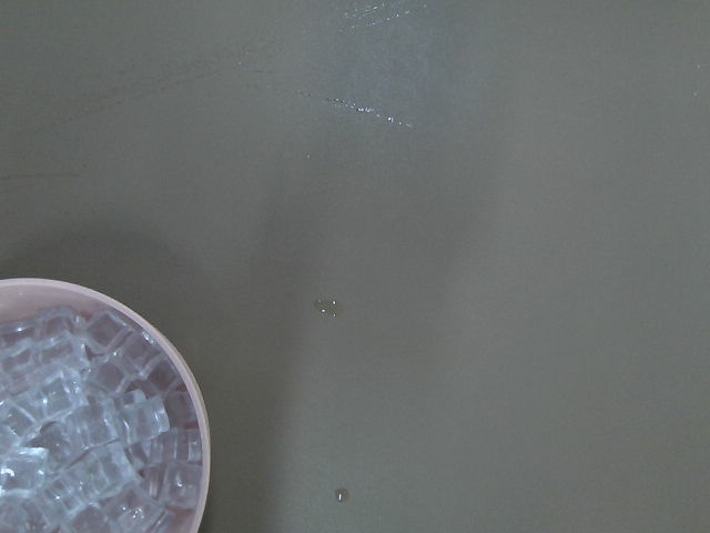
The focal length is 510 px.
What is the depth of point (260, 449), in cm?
36.7
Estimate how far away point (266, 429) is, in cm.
36.9
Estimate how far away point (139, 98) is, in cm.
38.8
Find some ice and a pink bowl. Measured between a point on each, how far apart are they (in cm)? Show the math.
Ice: at (146, 421), depth ≈ 31.2 cm
Pink bowl: at (23, 294), depth ≈ 29.6 cm
Offset in the image plane ≈ 10.2 cm
Depth offset = 31.2 − 29.6 = 1.6 cm
Total distance = √(offset in the image plane² + depth offset²) = √(10.2² + 1.6²) = 10.3 cm
